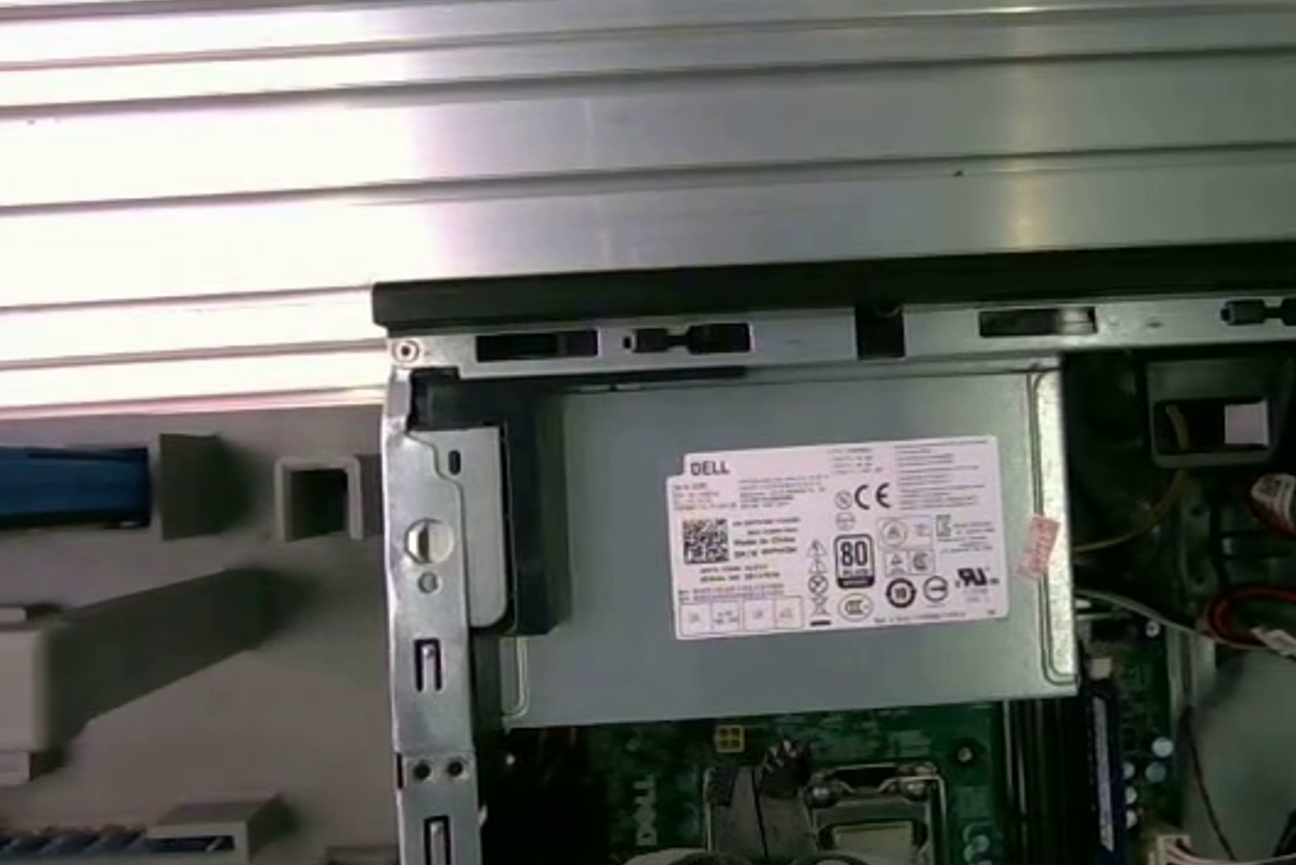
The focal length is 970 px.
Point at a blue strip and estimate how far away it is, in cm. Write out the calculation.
Location: (23, 491)
Edge pixels: (31, 449), (31, 528)
Apparent size = 528 - 449 = 79 px
Physical size ≈ 2.3 cm
Distance = focal length * physical size / apparent size = 970 * 2.3 / 79 = 28.2 cm
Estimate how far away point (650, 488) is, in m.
0.222
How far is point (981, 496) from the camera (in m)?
0.224
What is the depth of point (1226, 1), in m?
0.391
